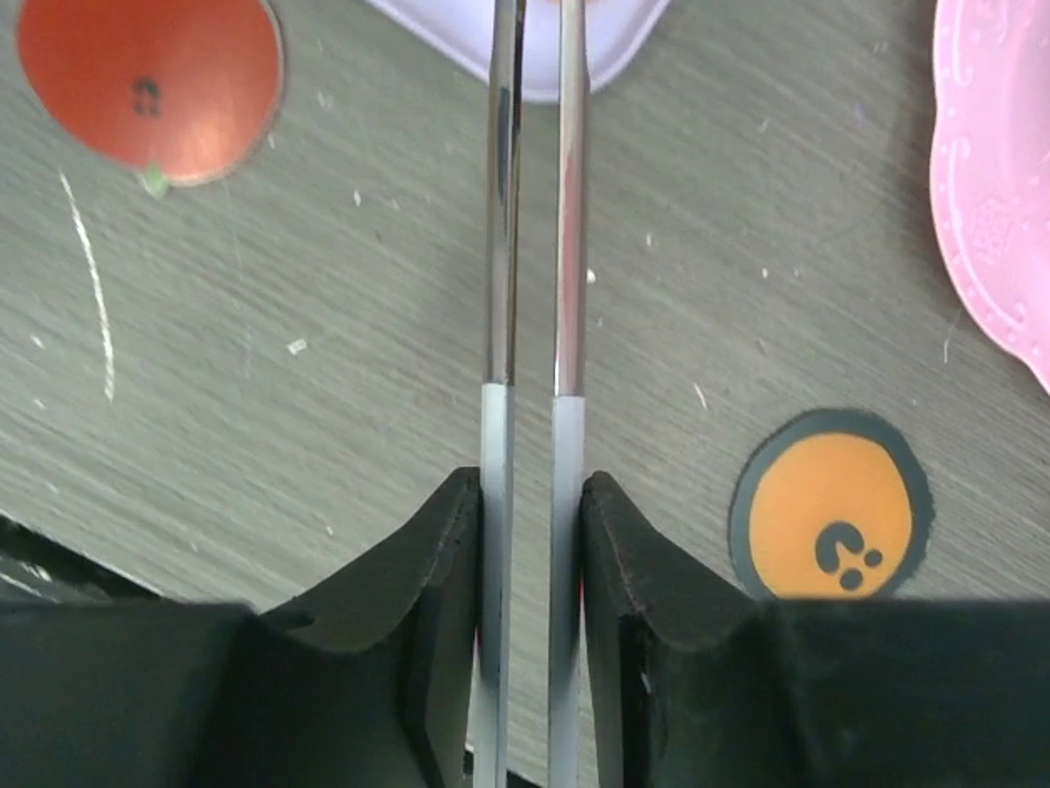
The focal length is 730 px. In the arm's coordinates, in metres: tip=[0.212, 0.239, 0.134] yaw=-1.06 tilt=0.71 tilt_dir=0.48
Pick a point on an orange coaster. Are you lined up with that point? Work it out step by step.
Orange coaster: at (151, 59)
Where the gripper would land if it went straight down: (523, 389)
Offset right in the picture ≈ -0.124 m
Offset up in the picture ≈ 0.113 m
Picture right, in the arm's axes = (cos(yaw), sin(yaw)) = (cos(-1.06), sin(-1.06)) = (0.489, -0.872)
Picture up, in the arm's axes = (-sin(yaw), cos(yaw)) = (0.872, 0.489)
Move = offset right × picture right + offset up × picture up = -0.124 × (0.489, -0.872) + 0.113 × (0.872, 0.489) = (0.038, 0.163) m
Goal = tip + move = (0.212, 0.239) + (0.038, 0.163) = (0.250, 0.402) m
Length of the move = √(0.038² + 0.163²) = 0.167 m
Lined up (within 0.02 m)? 0.167 ≥ 0.02, so no
